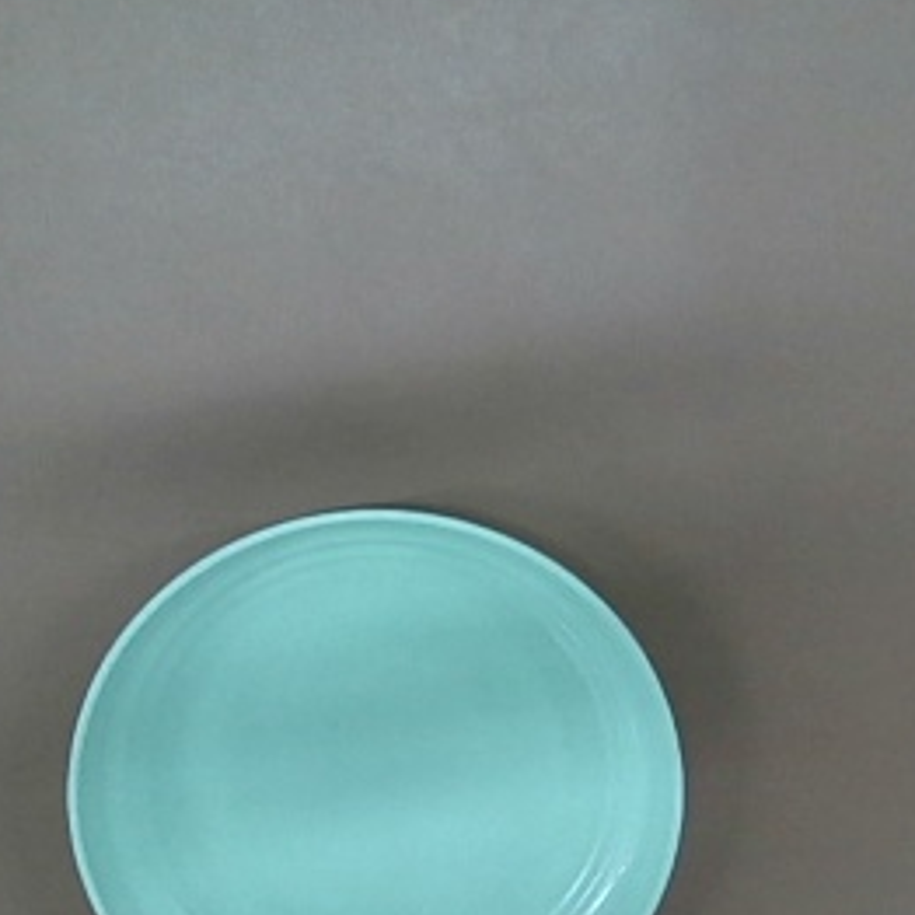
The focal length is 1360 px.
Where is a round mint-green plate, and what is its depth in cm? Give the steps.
Location: (375, 766)
Opposite edges: (71, 792), (679, 792)
Apparent size = 679 − 71 = 608 px
Real size ≈ 19.5 cm
Depth = focal length × real size ÷ apparent size = 1360 × 19.5 ÷ 608 = 43.6 cm
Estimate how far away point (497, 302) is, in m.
0.42
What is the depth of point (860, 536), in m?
0.45
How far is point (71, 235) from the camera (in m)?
0.41
